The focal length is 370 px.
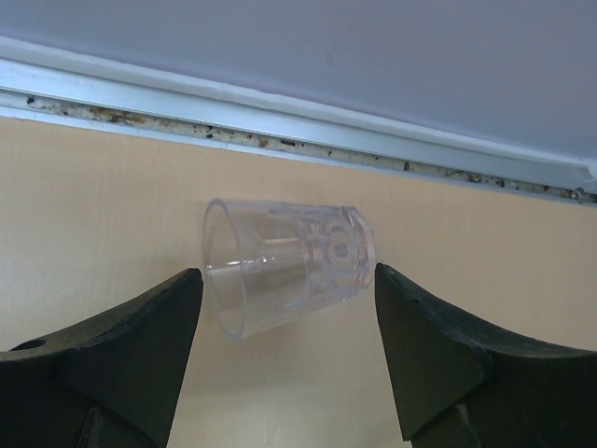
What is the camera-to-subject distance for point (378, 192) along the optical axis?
9.42 inches

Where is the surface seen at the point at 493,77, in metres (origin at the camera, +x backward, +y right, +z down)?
(-0.198, 0.105, -0.081)

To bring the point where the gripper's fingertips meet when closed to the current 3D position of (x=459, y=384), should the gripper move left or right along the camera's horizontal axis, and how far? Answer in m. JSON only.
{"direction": "right", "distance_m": 0.035}

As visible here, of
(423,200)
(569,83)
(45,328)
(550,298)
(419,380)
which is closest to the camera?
(419,380)

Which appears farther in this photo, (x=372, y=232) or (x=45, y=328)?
(x=372, y=232)

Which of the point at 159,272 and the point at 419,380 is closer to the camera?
the point at 419,380

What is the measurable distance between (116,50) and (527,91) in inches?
8.97

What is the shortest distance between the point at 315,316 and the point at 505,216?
0.166 metres

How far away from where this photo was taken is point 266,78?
21.0 centimetres

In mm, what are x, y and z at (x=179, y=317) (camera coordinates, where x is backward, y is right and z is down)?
(-120, -40, 30)

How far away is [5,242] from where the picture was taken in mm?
170

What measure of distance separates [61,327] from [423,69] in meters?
0.223

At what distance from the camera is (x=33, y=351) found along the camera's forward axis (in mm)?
68

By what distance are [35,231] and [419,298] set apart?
176mm

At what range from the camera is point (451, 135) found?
0.877ft

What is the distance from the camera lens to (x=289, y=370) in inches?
8.20

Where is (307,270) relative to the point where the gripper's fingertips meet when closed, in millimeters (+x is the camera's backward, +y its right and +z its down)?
(-45, 9, 4)

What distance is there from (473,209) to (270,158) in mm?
152

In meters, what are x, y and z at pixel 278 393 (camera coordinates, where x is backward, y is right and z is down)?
(-0.205, -0.012, 0.093)

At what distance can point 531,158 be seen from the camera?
11.66 inches

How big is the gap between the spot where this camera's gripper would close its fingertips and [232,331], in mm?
67

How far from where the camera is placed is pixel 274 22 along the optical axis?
6.38 inches

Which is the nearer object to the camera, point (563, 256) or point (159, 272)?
point (159, 272)

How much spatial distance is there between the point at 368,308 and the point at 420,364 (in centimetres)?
13.8

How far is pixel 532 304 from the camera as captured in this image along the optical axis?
0.897ft

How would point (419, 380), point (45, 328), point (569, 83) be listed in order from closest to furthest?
1. point (419, 380)
2. point (45, 328)
3. point (569, 83)

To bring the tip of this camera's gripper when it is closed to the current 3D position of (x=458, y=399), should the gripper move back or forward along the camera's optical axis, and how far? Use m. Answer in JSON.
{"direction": "back", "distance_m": 0.079}
